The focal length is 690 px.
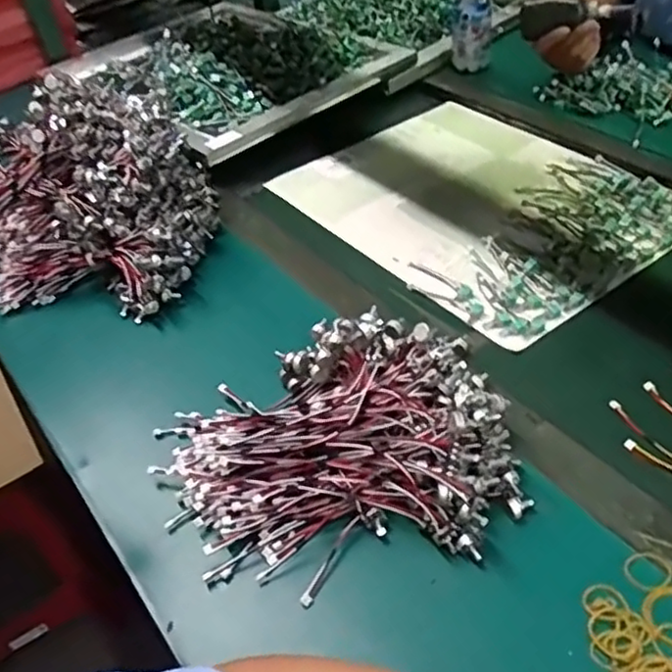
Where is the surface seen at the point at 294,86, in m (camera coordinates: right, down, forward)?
(-0.062, -0.370, 1.024)

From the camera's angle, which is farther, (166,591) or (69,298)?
(69,298)

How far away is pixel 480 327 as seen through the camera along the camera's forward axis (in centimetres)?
70.2

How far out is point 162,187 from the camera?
750 millimetres

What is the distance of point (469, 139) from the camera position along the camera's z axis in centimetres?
98.0

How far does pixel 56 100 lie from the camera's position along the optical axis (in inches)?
30.96

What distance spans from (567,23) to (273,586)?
0.840 m

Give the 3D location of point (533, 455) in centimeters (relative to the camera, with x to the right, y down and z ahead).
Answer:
(16.4, 9.9, 57.4)

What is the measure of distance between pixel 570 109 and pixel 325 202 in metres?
0.411

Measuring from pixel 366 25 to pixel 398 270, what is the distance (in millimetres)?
613

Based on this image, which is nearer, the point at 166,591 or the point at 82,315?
the point at 166,591

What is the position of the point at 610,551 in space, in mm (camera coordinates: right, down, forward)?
(201, 157, 503)

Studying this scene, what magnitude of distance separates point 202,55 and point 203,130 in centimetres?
14.4

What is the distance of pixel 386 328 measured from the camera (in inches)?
22.75

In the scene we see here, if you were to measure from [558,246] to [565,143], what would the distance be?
0.243 meters

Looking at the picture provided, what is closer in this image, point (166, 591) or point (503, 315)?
point (166, 591)

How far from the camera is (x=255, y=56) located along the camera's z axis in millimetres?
1043

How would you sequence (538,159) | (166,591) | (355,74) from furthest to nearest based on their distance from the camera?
1. (355,74)
2. (538,159)
3. (166,591)

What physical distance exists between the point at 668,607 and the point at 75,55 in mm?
1185

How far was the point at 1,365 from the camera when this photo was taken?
0.742m

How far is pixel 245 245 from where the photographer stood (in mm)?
801

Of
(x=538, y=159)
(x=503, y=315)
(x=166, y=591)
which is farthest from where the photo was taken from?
(x=538, y=159)

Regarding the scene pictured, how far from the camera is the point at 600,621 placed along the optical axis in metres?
0.465
